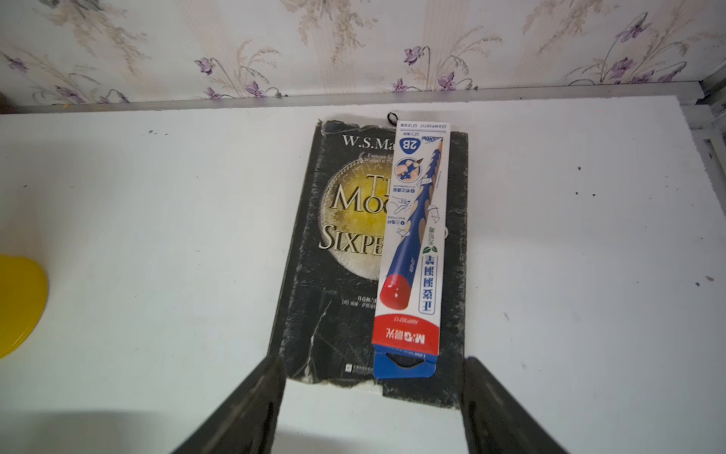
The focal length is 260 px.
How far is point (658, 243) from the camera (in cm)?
22.7
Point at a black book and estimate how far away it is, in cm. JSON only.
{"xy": [326, 305], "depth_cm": 21.0}
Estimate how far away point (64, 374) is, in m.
0.223
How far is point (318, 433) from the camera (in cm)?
20.0
